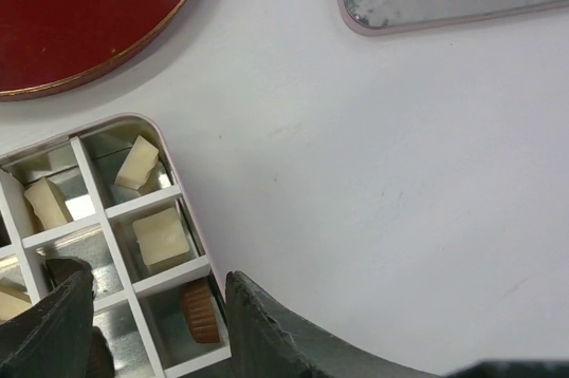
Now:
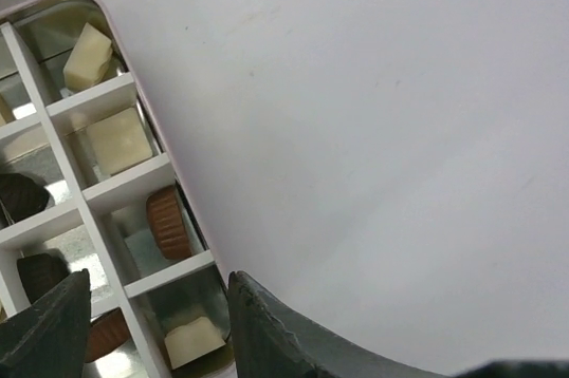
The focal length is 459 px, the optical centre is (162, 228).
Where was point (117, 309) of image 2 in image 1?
out of view
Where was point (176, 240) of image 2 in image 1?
[206, 328]
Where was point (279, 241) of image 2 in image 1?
hidden
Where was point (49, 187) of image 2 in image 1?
[94, 271]
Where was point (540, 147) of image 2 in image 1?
[526, 257]
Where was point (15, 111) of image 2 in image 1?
[69, 202]
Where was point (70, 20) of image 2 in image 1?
[123, 130]
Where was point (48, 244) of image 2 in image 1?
[92, 323]
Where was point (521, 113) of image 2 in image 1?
[509, 226]
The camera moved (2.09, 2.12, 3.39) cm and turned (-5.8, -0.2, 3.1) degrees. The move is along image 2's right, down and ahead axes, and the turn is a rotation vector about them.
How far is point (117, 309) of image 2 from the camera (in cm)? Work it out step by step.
Match in image 1: out of view, so can't triangulate
Depth by eye ≈ 20.4 cm
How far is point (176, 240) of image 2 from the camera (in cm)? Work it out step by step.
Match in image 1: (206, 328)
Lens distortion: small
With the camera's turn undone = (206, 328) rotated by (5.8, 0.2, -3.1) degrees = (211, 278)
Disparity in y = 278 - 240 = 38 px
Pixels from centre = 278 - 228 = 50 px
Depth = (focal length × move down - pixels from centre × move ahead) / disparity = (459 × 2.12 - 50 × 3.39) / 38 = (973.08 - 169.5) / 38 = 803.58 / 38 = 21.1 cm
